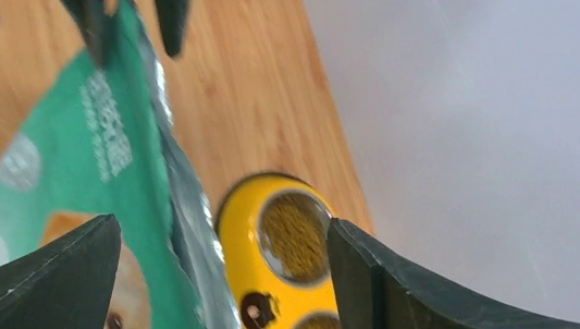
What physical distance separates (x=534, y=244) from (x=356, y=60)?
1.251 ft

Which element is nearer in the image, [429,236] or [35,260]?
[35,260]

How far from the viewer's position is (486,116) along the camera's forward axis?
0.630 meters

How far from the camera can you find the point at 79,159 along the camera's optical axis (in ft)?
0.891

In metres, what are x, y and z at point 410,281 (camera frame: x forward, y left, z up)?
(0.093, -0.023, -0.023)

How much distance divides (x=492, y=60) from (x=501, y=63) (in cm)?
1.2

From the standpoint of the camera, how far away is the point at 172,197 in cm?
22.1

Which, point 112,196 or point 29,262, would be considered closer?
point 29,262

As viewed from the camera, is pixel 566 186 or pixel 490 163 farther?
pixel 490 163

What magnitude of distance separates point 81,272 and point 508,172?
1.974ft

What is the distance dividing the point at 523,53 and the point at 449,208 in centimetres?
22.2

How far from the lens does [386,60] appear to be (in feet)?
2.438

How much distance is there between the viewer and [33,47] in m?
0.556

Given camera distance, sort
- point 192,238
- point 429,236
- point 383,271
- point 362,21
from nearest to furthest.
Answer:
1. point 383,271
2. point 192,238
3. point 429,236
4. point 362,21

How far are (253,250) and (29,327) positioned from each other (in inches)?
20.49

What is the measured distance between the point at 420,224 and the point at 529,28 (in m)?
0.301

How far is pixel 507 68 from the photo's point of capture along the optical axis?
60.4 cm

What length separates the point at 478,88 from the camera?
635 mm

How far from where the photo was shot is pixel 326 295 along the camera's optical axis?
25.04 inches

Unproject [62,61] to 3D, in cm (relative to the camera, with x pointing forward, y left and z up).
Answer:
(57.3, 29.2, 13.2)

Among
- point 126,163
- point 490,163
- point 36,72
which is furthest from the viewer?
point 490,163

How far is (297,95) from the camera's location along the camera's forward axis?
791 millimetres

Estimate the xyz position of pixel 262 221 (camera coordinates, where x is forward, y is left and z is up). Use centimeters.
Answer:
(65.1, 3.9, -8.0)
